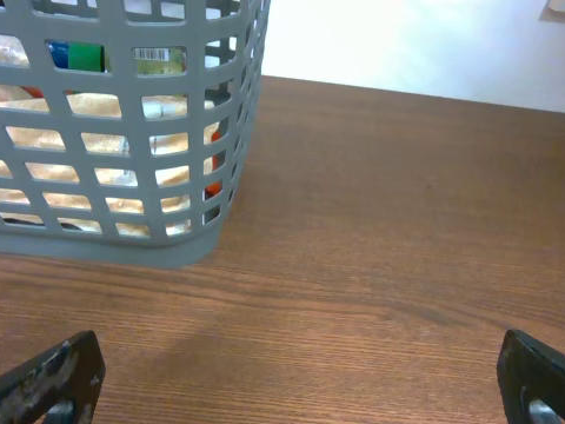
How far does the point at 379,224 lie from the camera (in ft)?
1.160

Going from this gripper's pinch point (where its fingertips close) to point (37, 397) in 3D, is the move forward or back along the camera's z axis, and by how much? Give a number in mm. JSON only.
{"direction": "back", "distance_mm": 20}

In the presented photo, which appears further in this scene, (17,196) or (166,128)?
(17,196)

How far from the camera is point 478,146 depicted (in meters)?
0.480

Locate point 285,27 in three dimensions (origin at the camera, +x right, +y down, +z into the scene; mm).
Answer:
(5, -261, 538)

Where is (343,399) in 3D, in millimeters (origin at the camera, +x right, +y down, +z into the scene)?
(37, 115, 231)

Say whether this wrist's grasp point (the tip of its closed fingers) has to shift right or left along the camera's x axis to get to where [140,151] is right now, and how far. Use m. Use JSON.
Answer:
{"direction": "left", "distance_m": 0.082}

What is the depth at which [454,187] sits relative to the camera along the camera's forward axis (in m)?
0.408

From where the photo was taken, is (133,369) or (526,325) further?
(526,325)

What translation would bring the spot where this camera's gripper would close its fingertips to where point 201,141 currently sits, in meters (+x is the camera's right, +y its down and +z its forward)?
(-0.050, -0.074, 0.121)

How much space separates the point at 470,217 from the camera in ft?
1.224

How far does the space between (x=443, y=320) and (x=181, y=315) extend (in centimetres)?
19.0

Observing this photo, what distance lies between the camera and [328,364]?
9.78 inches

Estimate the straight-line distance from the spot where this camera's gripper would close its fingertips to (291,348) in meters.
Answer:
0.170

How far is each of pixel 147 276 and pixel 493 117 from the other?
52.8cm

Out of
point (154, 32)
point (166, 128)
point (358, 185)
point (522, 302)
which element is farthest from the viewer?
point (358, 185)

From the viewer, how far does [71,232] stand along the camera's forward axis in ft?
0.911

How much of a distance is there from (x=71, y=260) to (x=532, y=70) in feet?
2.112

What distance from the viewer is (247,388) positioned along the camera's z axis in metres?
0.234

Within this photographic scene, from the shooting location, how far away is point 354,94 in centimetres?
56.5

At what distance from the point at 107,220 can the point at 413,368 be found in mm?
227

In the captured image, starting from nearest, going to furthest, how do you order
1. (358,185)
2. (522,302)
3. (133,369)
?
(133,369) < (522,302) < (358,185)

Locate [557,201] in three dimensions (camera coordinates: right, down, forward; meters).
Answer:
(0.306, -0.011, 0.405)

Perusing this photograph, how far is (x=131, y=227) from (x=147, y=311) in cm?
5.9

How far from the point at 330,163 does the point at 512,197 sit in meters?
0.204

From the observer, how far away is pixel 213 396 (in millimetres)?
229

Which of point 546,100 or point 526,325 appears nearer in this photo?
point 526,325
